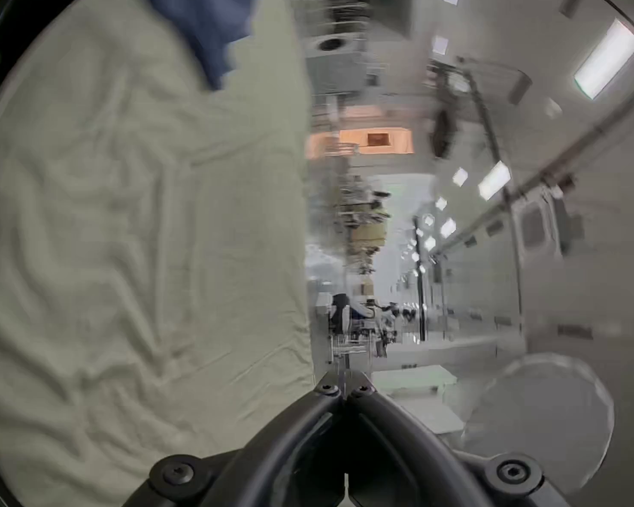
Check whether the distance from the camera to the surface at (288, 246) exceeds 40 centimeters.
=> yep
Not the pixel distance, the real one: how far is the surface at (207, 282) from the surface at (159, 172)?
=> 23.3 centimeters
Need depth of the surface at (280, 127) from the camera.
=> 77.3 centimeters
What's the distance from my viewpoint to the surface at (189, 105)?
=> 33.6 centimeters
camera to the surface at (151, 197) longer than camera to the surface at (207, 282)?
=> nope
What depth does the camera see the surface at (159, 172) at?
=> 31.1 centimeters
